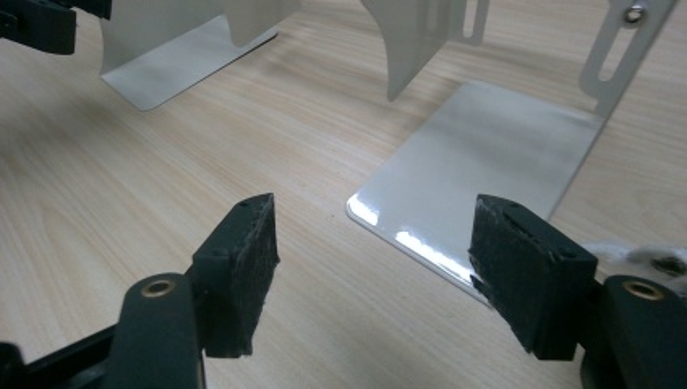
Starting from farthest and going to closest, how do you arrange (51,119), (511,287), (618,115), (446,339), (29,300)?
(51,119), (618,115), (29,300), (446,339), (511,287)

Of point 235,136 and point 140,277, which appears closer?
point 140,277

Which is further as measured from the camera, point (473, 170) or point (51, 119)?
point (51, 119)

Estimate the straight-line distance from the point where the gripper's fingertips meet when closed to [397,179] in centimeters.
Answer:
8.2

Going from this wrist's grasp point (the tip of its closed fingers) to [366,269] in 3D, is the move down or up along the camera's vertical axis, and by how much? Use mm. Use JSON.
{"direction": "down", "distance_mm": 28}

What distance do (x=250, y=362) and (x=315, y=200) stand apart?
8.3cm

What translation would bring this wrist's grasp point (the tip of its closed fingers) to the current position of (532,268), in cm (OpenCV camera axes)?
(3.0, 0.9, -4.0)

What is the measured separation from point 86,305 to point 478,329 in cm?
17.5

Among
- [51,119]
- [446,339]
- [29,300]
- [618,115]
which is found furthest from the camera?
[51,119]

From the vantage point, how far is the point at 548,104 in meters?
0.215

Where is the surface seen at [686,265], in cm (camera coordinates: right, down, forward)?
(12.7, 2.6, 13.0)

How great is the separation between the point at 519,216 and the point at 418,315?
0.246 ft

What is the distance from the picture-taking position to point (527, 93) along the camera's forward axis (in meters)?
0.224

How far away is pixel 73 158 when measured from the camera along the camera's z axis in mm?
235

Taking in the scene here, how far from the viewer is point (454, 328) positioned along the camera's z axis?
0.138 meters

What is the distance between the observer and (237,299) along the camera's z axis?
69 millimetres

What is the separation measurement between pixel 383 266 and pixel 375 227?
0.021 meters

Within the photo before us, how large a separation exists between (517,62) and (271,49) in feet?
0.632

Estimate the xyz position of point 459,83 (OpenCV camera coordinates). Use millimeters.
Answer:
(79, -75, 238)

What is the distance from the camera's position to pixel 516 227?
0.080 meters

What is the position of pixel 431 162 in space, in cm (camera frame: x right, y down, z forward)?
(4.9, -1.7, 19.5)

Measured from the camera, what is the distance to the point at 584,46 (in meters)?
0.249

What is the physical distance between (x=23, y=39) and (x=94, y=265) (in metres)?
0.116

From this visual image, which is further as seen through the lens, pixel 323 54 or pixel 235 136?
pixel 323 54

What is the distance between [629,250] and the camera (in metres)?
0.150

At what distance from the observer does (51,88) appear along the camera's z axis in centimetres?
30.0

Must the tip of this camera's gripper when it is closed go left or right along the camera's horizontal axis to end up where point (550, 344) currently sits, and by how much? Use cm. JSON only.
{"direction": "right", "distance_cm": 3.3}
